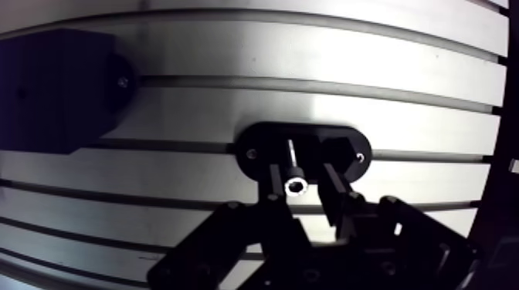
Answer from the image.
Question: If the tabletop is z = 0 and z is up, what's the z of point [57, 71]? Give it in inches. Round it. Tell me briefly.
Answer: Its height is 3 inches.

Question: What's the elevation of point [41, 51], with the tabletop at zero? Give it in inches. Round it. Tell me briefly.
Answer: It's 3 inches up.

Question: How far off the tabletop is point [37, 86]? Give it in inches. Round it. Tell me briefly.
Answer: It's 3 inches up.

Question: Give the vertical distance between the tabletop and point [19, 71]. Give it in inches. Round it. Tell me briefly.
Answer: Its height is 3 inches.

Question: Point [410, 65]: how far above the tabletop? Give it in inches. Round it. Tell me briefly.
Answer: Its height is 0 inches.

